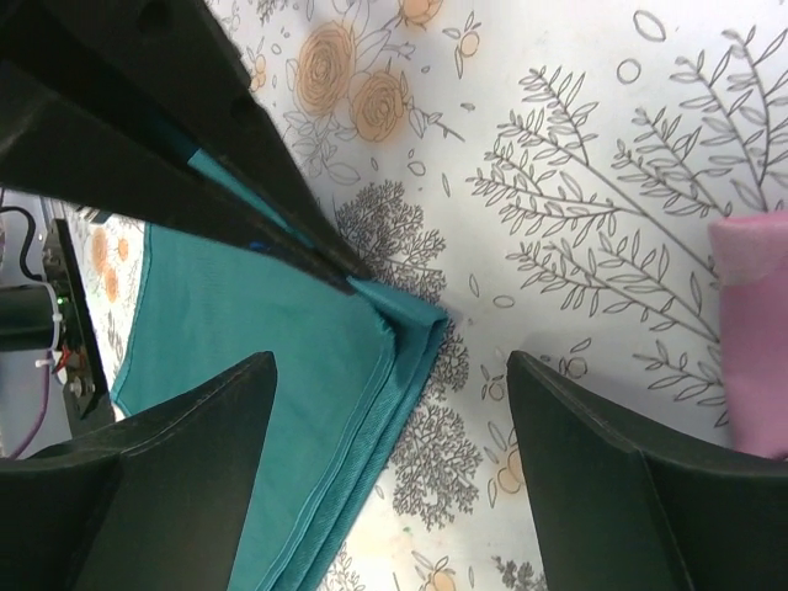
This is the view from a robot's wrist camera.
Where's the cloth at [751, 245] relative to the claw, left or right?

The cloth at [751, 245]? right.

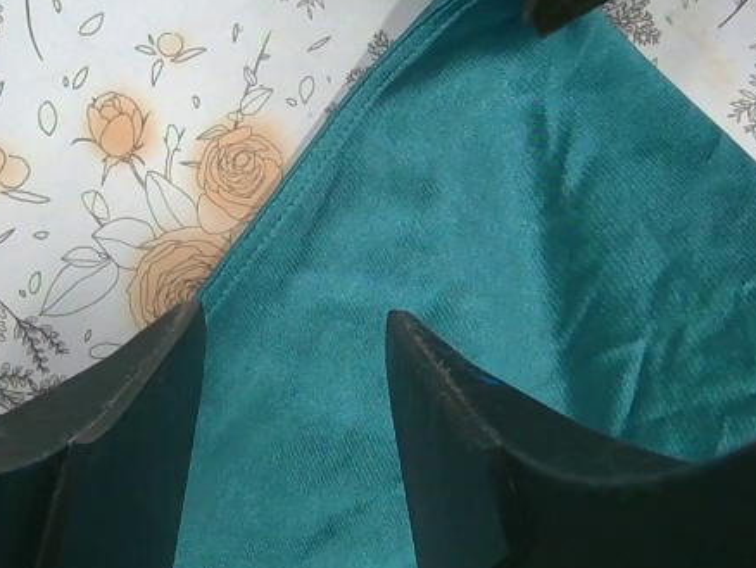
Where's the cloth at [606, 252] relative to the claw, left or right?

The cloth at [606, 252]? right.

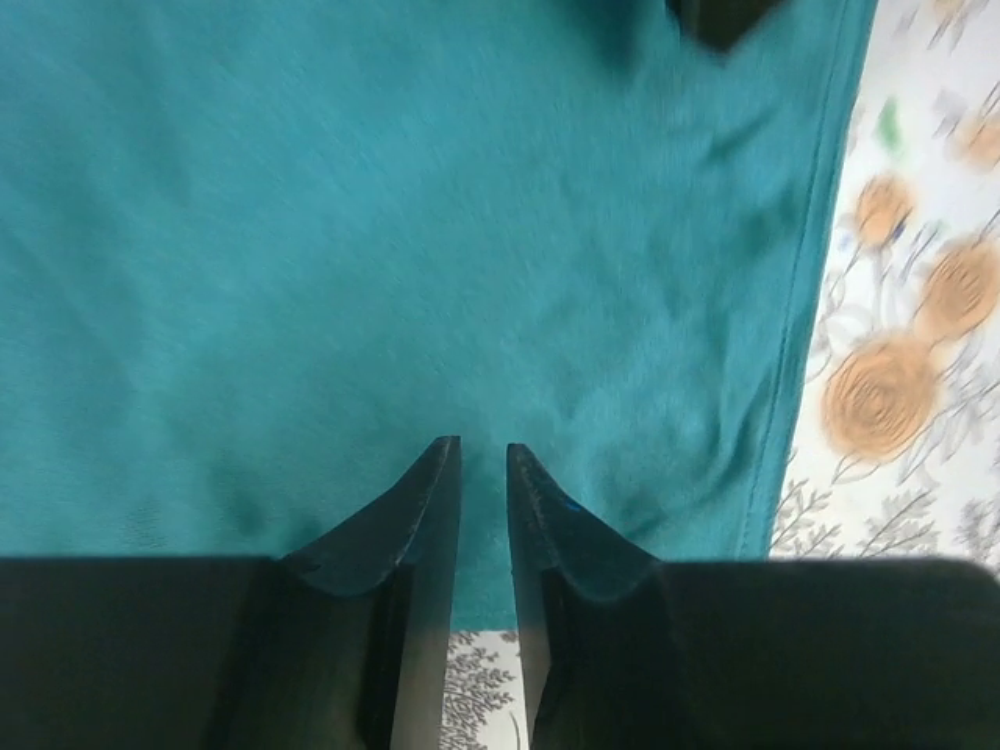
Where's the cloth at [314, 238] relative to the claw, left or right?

The cloth at [314, 238]? left.

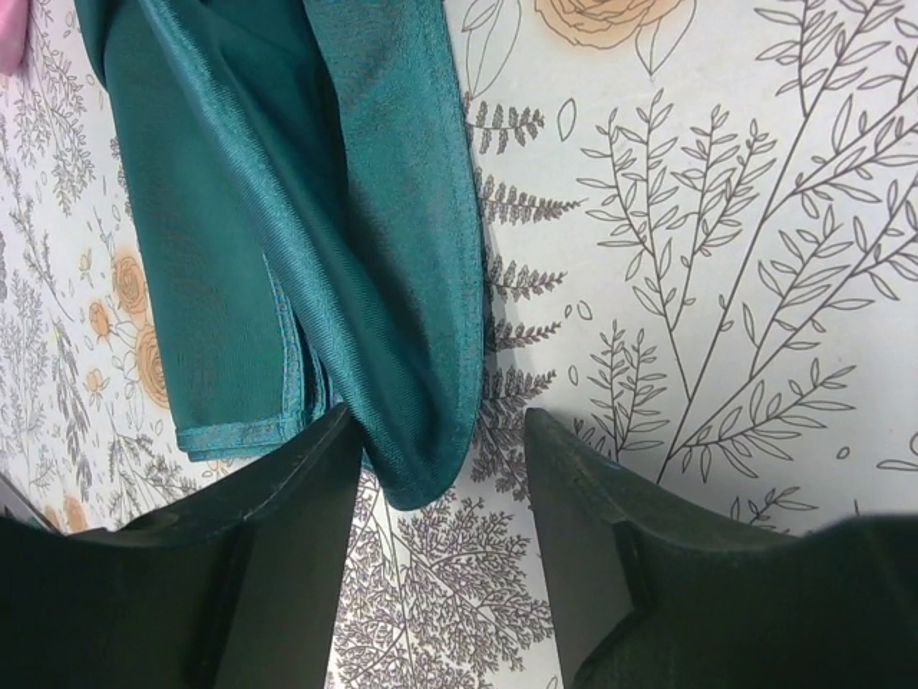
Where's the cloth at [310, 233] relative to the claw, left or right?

The cloth at [310, 233]? left.

